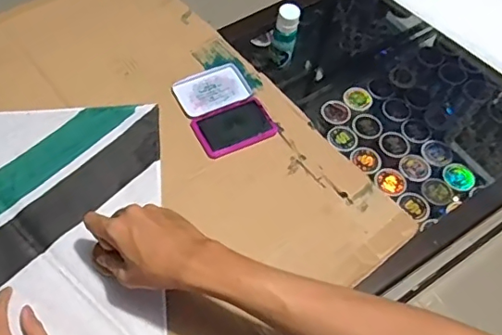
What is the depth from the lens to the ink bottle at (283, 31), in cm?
72.3
